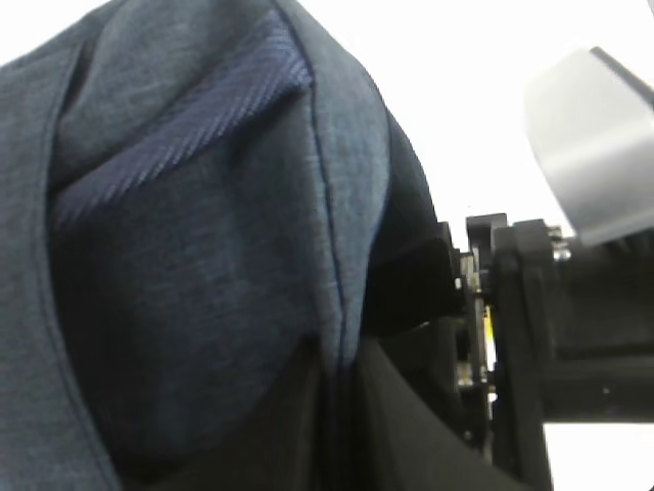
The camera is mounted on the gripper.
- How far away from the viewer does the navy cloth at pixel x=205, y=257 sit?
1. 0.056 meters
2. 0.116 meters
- 2.
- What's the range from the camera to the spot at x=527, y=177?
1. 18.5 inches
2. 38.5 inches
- 1.
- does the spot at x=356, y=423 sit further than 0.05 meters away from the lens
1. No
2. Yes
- 2.
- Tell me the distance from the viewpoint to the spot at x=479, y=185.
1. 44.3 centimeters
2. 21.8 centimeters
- 1.
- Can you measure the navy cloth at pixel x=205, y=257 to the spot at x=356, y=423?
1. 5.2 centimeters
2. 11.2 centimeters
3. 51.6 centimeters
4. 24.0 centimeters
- 1.
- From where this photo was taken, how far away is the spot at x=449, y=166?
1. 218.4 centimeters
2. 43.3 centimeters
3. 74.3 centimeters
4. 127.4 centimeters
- 2.
